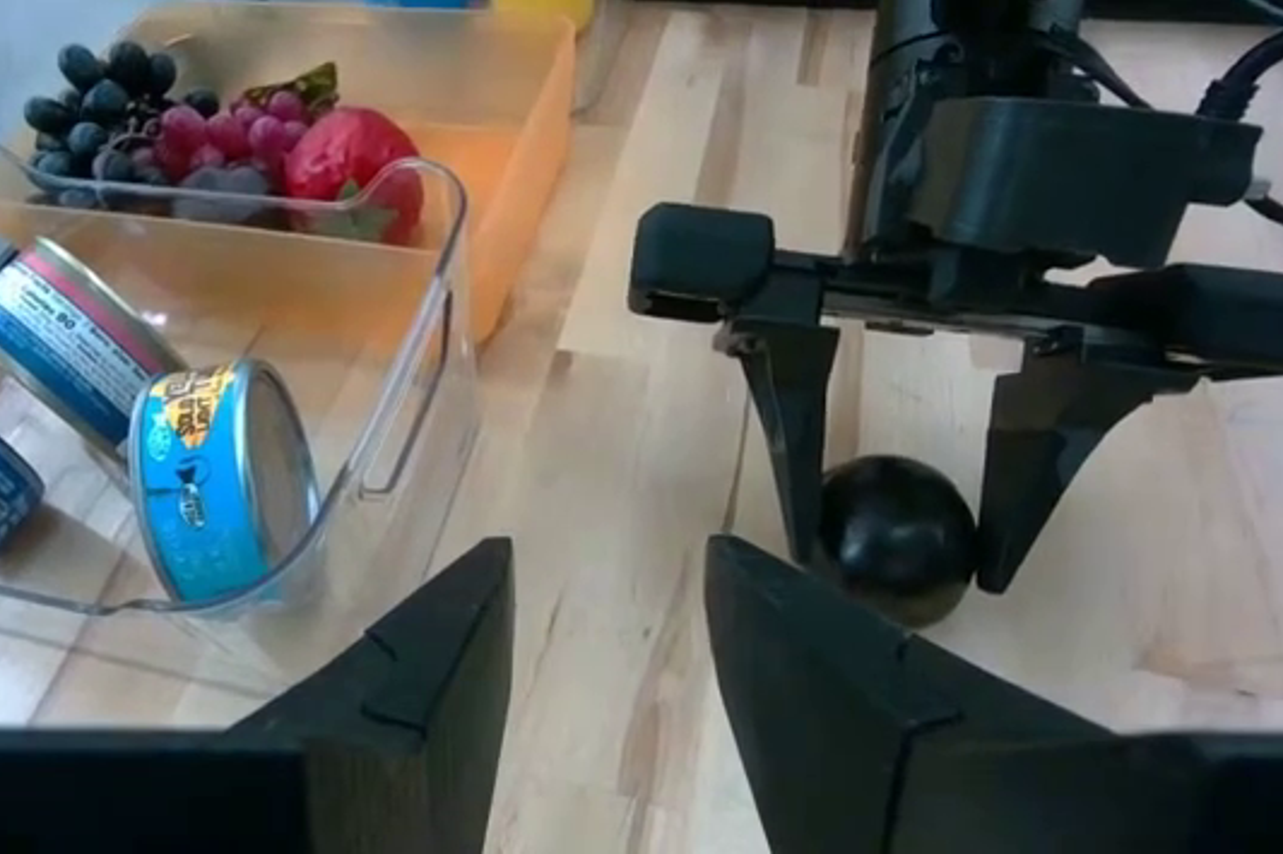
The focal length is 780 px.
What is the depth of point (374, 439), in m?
0.206
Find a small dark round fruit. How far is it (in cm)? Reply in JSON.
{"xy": [899, 525], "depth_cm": 23.3}
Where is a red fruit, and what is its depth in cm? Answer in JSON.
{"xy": [352, 143], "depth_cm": 35.9}
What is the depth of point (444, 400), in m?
0.338
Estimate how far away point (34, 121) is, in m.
0.358
